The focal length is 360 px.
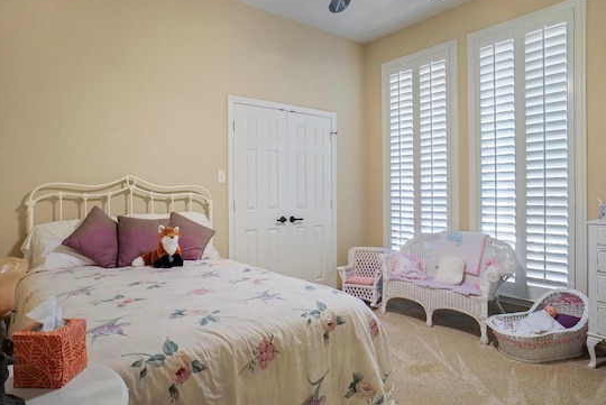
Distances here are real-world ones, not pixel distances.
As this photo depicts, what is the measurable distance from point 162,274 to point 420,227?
281 centimetres

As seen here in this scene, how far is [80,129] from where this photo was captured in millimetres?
2787

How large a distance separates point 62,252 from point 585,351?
3781 millimetres

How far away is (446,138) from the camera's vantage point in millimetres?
3775

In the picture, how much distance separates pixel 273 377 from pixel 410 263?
8.24ft

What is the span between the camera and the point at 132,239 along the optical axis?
2.59 metres

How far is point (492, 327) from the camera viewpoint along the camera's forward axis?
2810mm

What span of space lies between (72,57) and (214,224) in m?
1.76

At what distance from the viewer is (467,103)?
3.61 m

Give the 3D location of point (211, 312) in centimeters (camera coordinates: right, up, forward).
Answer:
(-39, -46, 154)

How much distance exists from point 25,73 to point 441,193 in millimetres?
3755

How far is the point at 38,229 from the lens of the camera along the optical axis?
8.18 feet

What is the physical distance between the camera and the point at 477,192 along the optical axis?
3.57 meters

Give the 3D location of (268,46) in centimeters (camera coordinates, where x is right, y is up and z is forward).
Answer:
(-36, 165, 381)

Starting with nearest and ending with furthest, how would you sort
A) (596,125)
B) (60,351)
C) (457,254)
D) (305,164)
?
(60,351) → (596,125) → (457,254) → (305,164)

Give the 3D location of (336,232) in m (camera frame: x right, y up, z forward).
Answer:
(0.40, -0.36, 4.41)

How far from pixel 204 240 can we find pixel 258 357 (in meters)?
1.58

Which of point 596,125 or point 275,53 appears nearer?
point 596,125

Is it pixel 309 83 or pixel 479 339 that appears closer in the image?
pixel 479 339

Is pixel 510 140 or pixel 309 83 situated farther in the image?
pixel 309 83

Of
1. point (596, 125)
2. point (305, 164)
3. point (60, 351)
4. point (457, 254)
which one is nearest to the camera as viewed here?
point (60, 351)

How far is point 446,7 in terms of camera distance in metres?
3.70

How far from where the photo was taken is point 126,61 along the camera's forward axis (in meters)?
2.98
